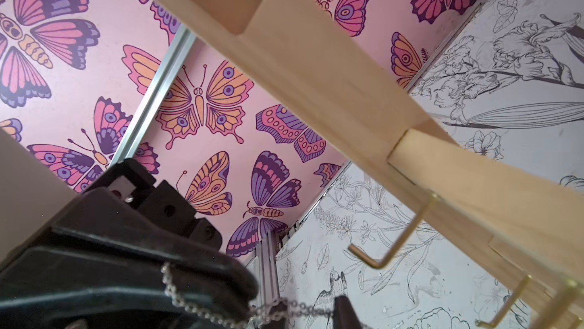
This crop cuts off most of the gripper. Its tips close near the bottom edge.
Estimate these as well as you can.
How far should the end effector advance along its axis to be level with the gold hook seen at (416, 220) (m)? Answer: 0.009
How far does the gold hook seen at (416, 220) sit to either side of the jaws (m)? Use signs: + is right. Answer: +0.034
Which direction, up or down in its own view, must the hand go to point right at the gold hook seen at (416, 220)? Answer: up
